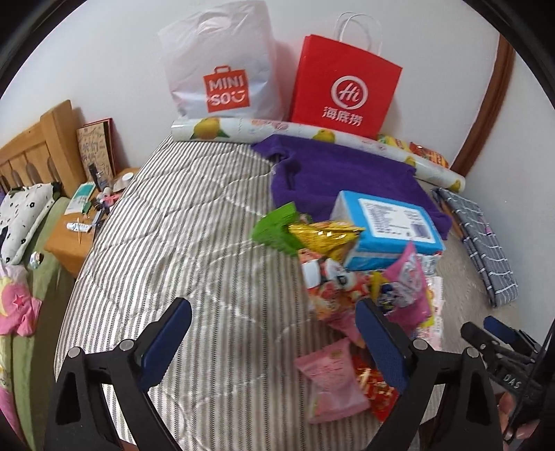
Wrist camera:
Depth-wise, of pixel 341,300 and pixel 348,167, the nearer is pixel 341,300.
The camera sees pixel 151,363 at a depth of 6.1 centimeters.
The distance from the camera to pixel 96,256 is 20.3 centimeters.
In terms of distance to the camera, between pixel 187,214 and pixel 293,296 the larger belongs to pixel 187,214.
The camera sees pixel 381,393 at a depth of 13.8 centimeters.
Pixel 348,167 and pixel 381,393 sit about 41.5 centimeters from each other.
